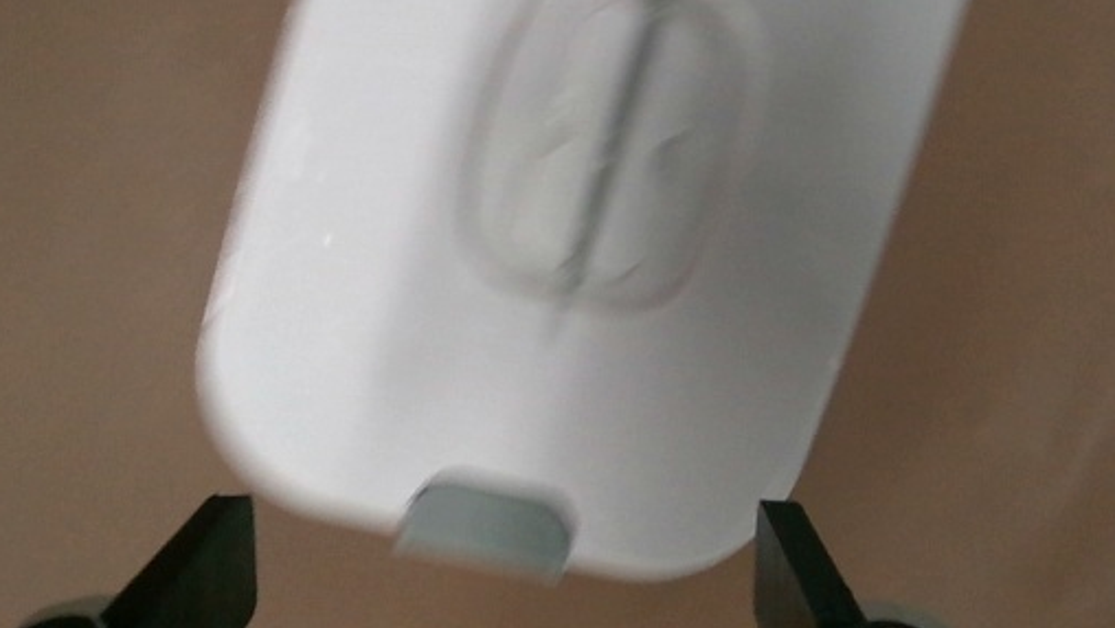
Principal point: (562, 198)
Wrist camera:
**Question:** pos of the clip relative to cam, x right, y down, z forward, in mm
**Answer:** (-29, 120, 318)

